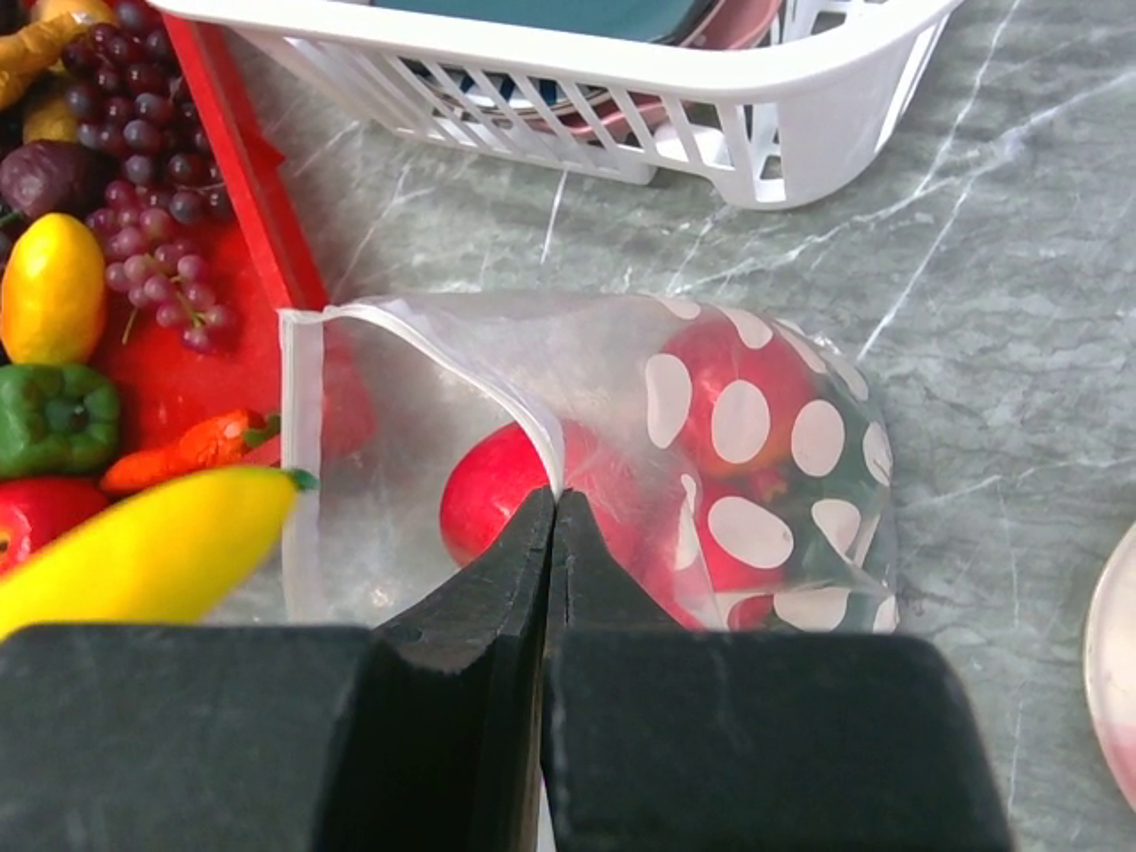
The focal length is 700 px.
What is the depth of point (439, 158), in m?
0.440
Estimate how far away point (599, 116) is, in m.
0.332
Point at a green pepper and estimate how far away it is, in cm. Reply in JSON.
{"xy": [54, 418], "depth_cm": 42.6}
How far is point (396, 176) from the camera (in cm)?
44.7
